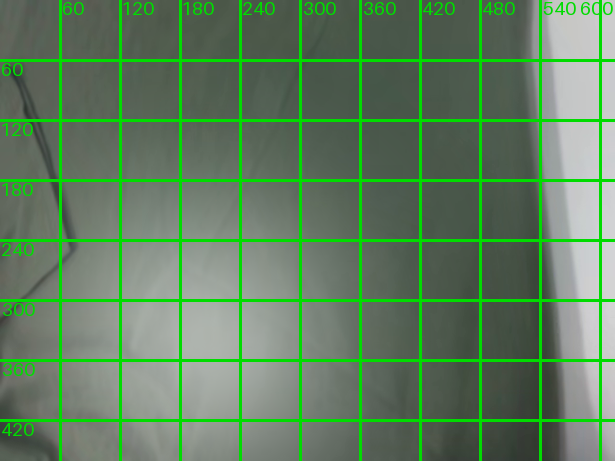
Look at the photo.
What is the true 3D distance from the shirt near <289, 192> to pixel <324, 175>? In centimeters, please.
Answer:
2.0 cm.
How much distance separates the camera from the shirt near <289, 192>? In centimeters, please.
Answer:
26.9 cm.
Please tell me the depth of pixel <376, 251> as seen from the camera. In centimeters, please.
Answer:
23.6 cm.
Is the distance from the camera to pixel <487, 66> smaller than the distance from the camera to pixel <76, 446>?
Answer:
Yes.
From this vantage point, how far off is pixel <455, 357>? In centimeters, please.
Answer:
21.0 cm.
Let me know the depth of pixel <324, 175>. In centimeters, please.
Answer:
25.8 cm.
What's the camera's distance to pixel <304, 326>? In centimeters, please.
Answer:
25.2 cm.
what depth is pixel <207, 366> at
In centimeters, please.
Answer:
28.4 cm.
